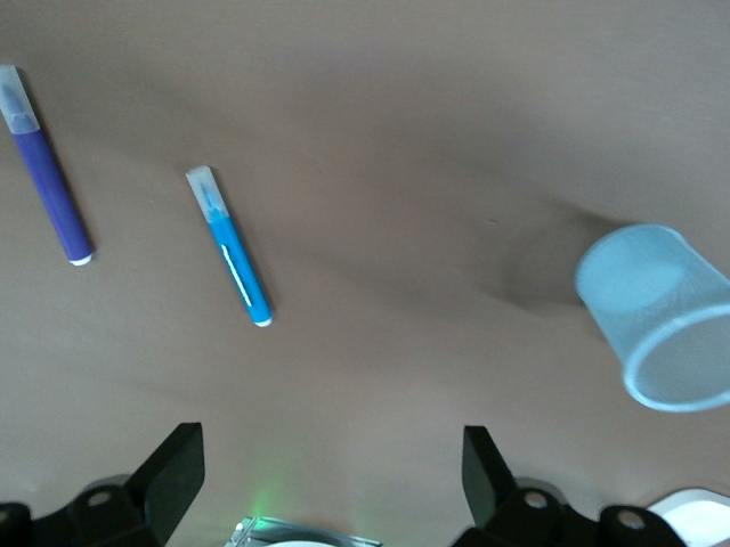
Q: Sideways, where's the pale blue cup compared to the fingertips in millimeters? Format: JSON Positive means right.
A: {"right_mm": 183}
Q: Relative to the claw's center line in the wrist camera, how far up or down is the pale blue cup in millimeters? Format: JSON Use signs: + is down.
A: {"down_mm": -35}
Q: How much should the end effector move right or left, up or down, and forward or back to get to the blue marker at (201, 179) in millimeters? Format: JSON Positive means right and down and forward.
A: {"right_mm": -96, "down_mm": -107, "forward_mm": 136}
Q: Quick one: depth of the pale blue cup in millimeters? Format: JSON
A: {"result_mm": 261}
